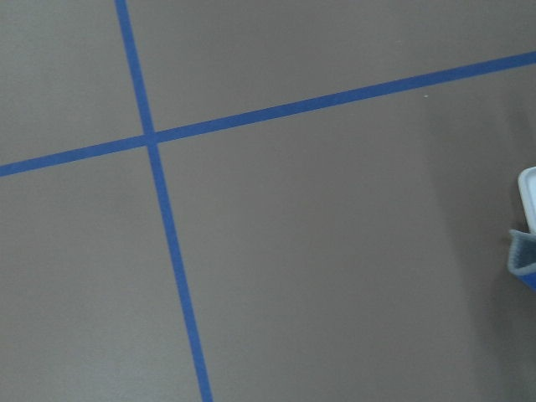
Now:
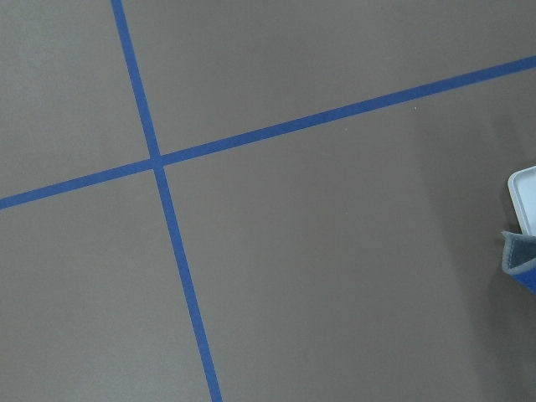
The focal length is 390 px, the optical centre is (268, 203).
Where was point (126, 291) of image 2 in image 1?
[113, 272]
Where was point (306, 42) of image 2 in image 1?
[315, 18]
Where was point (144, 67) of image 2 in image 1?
[141, 37]
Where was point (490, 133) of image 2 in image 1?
[503, 126]
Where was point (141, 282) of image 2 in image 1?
[129, 264]
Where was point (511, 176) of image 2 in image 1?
[522, 172]
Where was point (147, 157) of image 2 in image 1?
[141, 133]
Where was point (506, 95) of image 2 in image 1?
[522, 87]
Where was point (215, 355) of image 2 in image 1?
[204, 343]
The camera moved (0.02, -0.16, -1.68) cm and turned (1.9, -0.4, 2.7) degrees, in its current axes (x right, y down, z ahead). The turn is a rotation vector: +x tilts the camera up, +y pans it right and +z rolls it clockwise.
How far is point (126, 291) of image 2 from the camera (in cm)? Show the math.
Same point in image 1: (113, 272)
Lens distortion: small
Without the rotation = (113, 272) rotated by (-1.9, 0.4, -2.7) degrees = (119, 292)
Parallax in x = 119 − 126 = -7 px, too small to triangulate
Estimated depth ≈ 37.4 cm
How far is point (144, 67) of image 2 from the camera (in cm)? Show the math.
Same point in image 1: (141, 37)
Lens distortion: small
Without the rotation = (141, 37) rotated by (-1.9, 0.4, -2.7) degrees = (138, 58)
Parallax in y = 58 − 67 = -9 px, too small to triangulate
Estimated depth ≈ 36.7 cm
